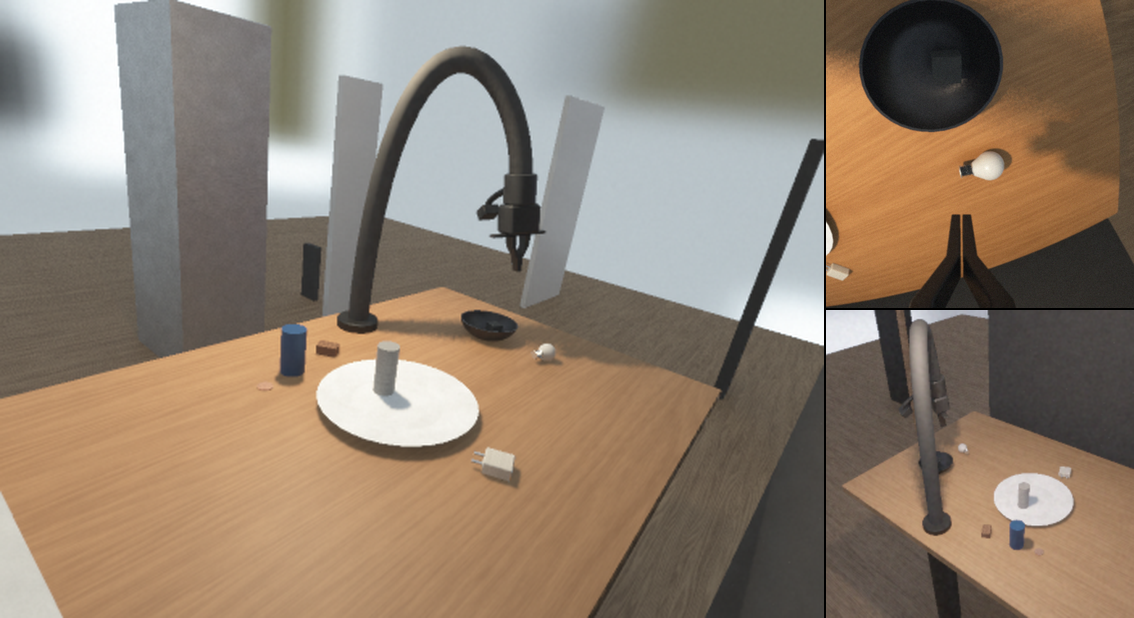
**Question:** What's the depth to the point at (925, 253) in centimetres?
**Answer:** 45.2

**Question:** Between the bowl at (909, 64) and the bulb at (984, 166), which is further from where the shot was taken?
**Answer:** bulb

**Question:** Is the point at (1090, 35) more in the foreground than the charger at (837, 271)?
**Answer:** Yes

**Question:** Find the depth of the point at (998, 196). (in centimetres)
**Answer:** 38.5

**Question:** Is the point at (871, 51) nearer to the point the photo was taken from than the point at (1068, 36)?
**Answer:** Yes

